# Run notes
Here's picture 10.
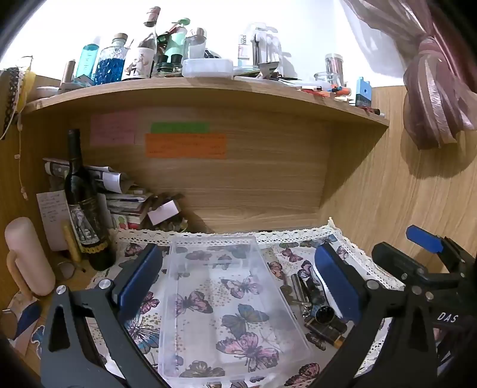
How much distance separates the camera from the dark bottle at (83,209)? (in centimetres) Roughly 24.7 centimetres.
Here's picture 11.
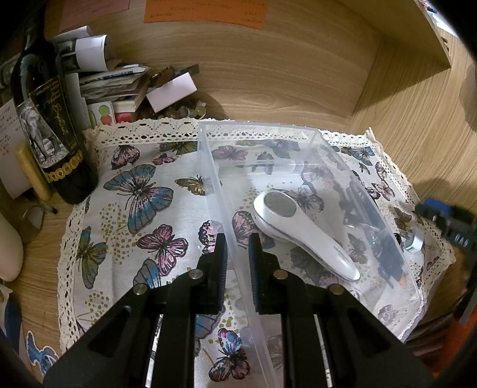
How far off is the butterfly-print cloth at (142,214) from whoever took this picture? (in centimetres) Depth: 18.2 centimetres.
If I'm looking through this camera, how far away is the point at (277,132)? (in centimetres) Approximately 22.7 centimetres.
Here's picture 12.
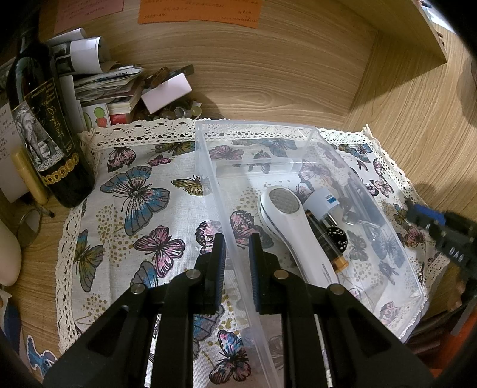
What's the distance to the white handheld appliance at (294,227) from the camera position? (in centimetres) Looks like 16.5 centimetres.
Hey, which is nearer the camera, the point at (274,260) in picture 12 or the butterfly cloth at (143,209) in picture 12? It looks like the point at (274,260) in picture 12 is nearer.
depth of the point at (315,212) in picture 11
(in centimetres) About 23.1 centimetres from the camera.
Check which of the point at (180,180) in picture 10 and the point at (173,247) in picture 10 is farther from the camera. Farther: the point at (180,180) in picture 10
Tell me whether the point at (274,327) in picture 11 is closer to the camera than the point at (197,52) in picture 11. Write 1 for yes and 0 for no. 1
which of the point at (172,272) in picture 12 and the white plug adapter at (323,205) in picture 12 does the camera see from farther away It would be the white plug adapter at (323,205) in picture 12.
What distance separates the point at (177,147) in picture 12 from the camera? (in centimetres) The point at (177,147) in picture 12 sits about 24.9 centimetres away.
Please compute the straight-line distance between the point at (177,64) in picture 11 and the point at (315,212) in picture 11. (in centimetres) Looks like 33.1 centimetres.
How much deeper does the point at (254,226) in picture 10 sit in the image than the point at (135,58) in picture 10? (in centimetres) The point at (254,226) in picture 10 is farther by 35.5 centimetres.
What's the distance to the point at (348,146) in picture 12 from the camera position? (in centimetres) 37.2 centimetres.
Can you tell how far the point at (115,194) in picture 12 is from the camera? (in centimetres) Around 18.4 centimetres.
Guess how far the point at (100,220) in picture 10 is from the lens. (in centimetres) Depth: 28.8 centimetres.
